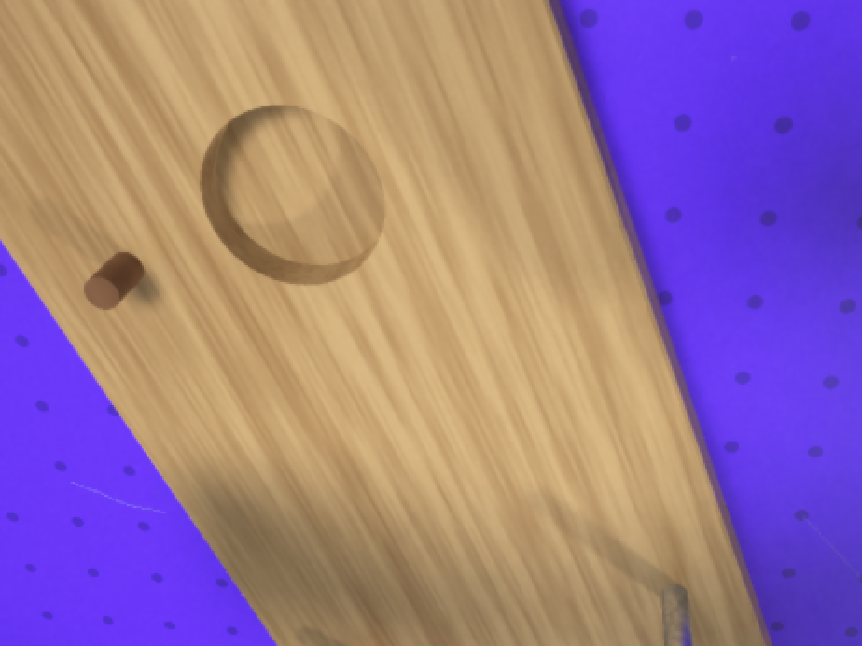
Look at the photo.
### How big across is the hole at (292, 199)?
1 inch

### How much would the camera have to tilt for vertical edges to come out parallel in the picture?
60 deg

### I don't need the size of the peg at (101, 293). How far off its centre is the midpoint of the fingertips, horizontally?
2 inches

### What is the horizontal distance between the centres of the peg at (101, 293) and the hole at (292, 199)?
1 inch

